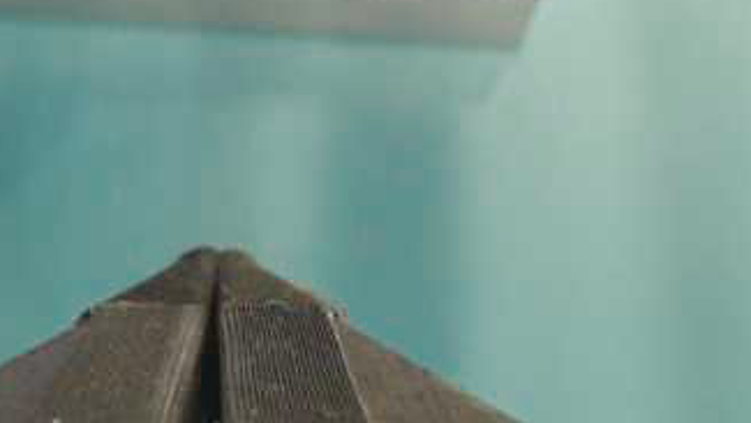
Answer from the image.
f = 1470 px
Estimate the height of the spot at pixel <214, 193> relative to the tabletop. around 0.0 centimetres
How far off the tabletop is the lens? around 30.1 centimetres
